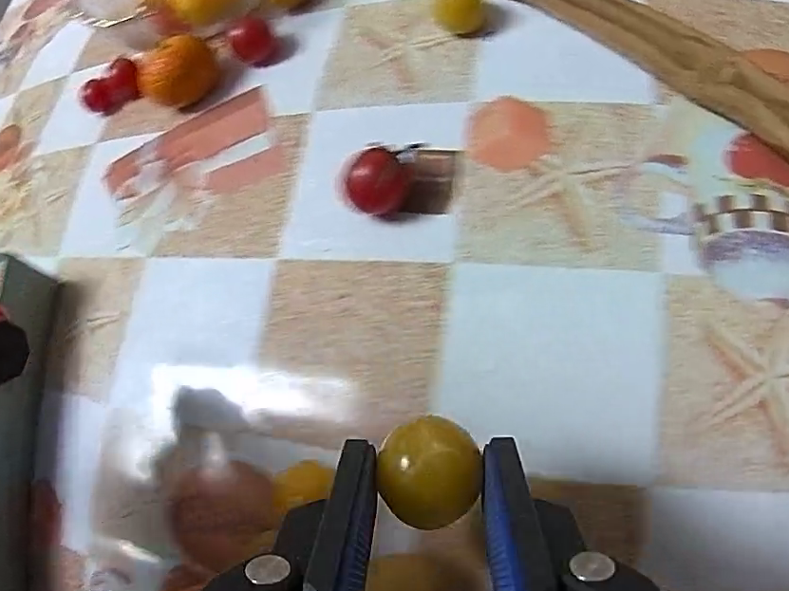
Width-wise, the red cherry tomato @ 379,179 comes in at 22 millimeters.
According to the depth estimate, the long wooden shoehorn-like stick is 174 millimeters from the camera.
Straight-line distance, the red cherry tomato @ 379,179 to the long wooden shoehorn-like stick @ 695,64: 117 millimeters.
